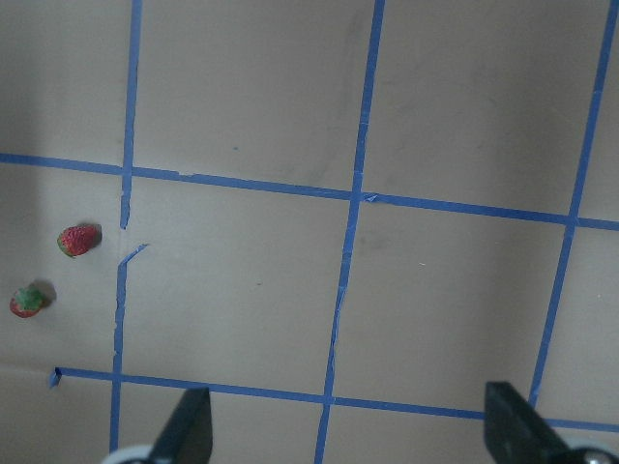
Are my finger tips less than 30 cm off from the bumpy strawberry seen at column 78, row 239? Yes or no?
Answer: No.
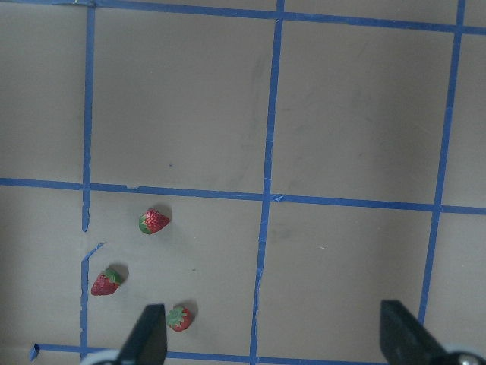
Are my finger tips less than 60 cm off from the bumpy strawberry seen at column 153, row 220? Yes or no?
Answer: Yes.
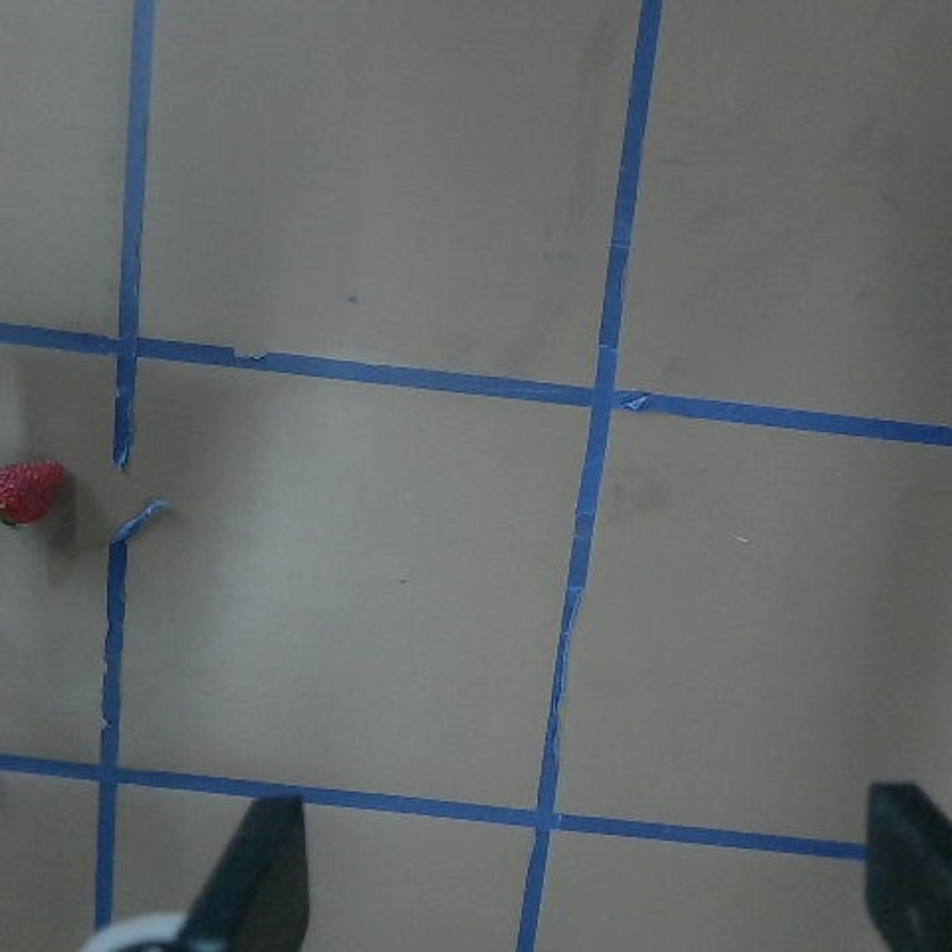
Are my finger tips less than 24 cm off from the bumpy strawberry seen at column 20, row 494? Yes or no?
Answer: No.
